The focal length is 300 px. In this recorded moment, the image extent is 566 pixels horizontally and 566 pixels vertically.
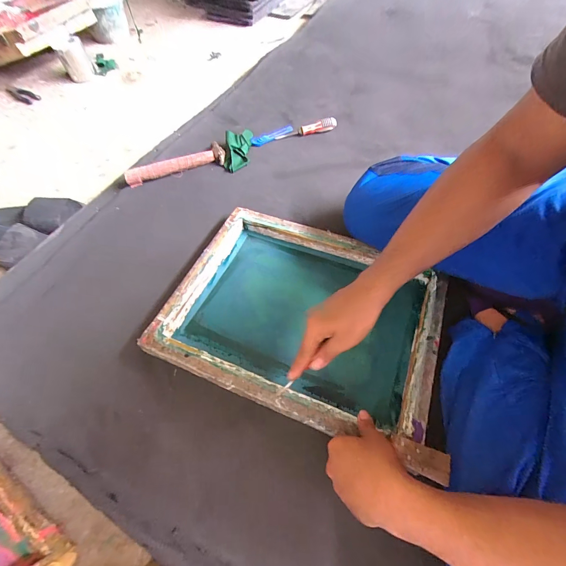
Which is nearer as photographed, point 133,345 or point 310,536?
point 310,536

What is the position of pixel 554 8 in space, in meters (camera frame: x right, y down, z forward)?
(1.045, -1.055, 1.163)

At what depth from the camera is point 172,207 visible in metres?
0.727

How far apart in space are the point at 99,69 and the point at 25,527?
1455 millimetres

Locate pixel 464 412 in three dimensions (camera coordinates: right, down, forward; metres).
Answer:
(0.250, 0.178, 0.416)

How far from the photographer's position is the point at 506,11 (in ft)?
3.999

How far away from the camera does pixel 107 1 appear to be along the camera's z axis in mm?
1173

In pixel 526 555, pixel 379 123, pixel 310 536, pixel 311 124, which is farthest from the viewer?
pixel 379 123

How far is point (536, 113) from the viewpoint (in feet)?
0.974

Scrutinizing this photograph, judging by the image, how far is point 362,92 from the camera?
3.443ft

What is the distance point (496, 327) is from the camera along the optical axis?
0.481m

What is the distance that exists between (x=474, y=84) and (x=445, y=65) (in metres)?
0.139

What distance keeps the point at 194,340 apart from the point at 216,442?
0.568ft

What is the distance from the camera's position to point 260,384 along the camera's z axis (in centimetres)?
46.6

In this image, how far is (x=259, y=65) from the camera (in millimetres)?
1015

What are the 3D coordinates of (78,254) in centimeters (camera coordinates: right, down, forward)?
(-45.3, -6.3, 67.1)

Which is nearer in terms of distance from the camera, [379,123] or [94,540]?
[94,540]

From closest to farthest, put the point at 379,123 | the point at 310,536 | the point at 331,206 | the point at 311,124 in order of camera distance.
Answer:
the point at 310,536 < the point at 331,206 < the point at 311,124 < the point at 379,123

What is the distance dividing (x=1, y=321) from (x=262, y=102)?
36.99 inches

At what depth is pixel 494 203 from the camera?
0.350m

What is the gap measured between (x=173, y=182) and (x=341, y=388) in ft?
2.038

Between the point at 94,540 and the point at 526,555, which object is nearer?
the point at 526,555

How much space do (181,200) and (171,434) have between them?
0.515 m
